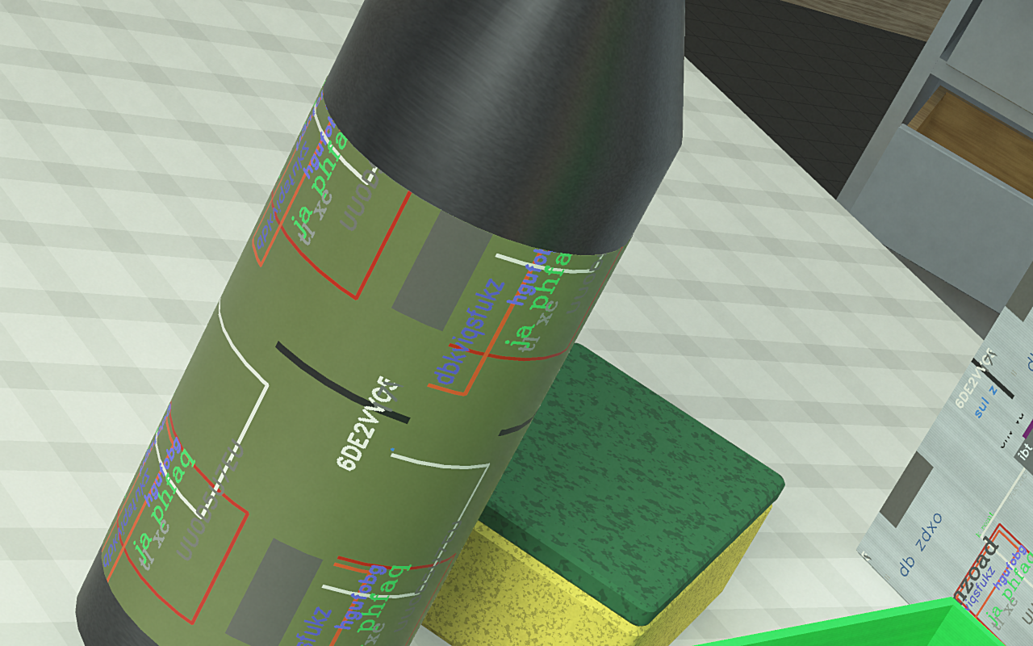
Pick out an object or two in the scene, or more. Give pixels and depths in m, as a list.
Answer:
- sponge [604,522]: 0.700 m

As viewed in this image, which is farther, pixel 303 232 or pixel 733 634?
pixel 733 634

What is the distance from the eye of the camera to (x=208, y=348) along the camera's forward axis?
608 millimetres

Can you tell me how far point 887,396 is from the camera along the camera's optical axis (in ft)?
3.091

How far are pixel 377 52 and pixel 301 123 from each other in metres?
0.347

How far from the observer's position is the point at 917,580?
821 millimetres

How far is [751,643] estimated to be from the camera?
60.5cm

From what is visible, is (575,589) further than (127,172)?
No

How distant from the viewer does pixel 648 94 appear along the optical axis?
1.874 feet

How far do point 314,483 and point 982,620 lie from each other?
273mm

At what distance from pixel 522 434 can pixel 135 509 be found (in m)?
0.082

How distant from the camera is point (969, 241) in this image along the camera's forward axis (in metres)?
2.325

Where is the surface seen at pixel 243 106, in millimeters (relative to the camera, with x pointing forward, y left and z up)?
(906, 82, 65)

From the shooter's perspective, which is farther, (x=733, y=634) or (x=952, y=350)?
(x=952, y=350)

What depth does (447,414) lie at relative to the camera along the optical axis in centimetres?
58.9

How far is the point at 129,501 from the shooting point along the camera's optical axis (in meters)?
0.627

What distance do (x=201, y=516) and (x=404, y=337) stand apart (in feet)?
0.201

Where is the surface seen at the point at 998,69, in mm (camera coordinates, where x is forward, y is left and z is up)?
(2433, -390, 205)
